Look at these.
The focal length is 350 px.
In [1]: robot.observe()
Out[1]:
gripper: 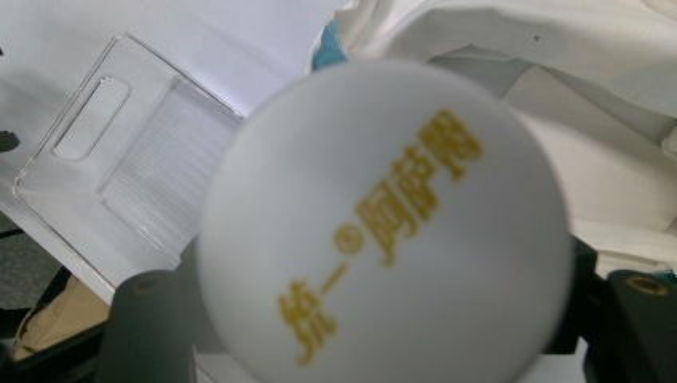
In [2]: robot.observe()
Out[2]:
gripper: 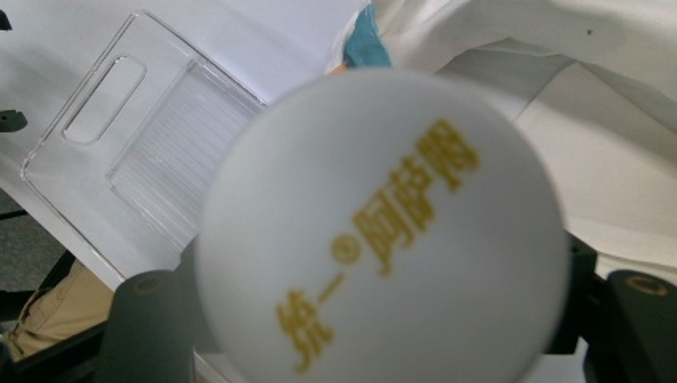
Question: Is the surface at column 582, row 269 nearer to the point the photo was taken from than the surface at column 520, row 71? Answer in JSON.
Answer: {"result": true}

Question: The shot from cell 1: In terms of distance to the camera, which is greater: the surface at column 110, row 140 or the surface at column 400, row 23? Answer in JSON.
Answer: {"result": "surface at column 110, row 140"}

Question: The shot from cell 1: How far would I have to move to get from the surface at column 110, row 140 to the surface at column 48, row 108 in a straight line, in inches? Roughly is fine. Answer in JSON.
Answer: {"result_in": 4}

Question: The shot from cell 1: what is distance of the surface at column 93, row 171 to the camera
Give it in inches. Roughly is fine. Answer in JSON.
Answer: {"result_in": 14}

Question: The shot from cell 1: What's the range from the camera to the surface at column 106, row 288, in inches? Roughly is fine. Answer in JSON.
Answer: {"result_in": 13}

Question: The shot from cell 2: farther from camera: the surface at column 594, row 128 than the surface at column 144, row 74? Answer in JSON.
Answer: {"result": false}

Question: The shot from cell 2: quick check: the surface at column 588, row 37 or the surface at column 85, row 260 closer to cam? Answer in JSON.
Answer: {"result": "surface at column 588, row 37"}

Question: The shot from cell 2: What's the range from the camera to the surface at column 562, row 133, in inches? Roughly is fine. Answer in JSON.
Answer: {"result_in": 11}

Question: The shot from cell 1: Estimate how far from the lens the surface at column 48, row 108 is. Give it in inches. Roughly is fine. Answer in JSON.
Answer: {"result_in": 15}

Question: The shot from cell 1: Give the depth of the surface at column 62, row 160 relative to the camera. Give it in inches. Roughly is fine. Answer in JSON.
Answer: {"result_in": 14}

